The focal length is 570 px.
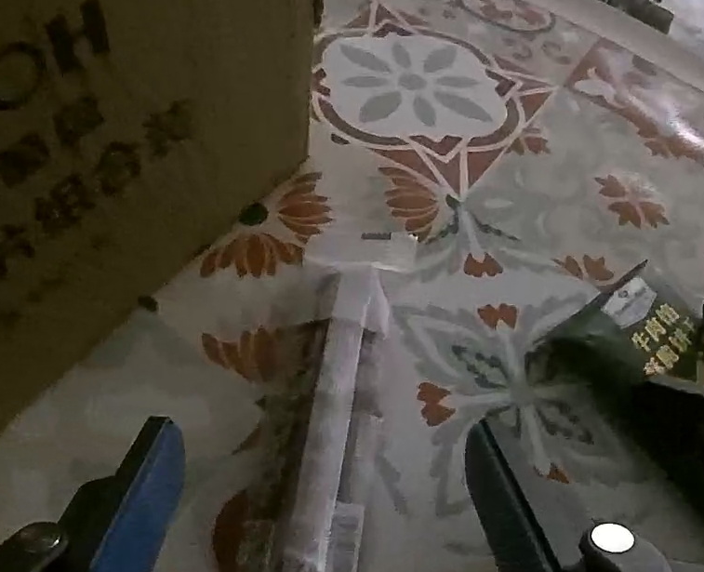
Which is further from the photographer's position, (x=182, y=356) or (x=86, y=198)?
(x=182, y=356)

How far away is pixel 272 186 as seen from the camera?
0.177m

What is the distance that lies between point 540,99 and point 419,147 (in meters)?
0.064

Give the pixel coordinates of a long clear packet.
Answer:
(332, 441)

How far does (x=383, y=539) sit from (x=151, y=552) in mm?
59

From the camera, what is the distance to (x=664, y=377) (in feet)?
0.413

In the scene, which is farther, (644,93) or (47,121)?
(644,93)

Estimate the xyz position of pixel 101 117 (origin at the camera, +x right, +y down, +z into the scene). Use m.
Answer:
(-0.049, -0.033, 0.102)

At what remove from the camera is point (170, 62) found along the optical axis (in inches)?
4.24

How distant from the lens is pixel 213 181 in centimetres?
14.8

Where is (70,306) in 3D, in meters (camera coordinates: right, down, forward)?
(-0.069, 0.005, 0.128)

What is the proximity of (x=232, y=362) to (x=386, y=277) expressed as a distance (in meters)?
0.050

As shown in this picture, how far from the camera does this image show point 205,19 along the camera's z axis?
10.7 centimetres

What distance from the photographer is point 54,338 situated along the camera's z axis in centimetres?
13.0

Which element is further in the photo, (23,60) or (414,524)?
(414,524)

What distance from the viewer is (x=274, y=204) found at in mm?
180

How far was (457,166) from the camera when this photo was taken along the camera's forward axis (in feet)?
0.630

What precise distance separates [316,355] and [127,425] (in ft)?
0.175
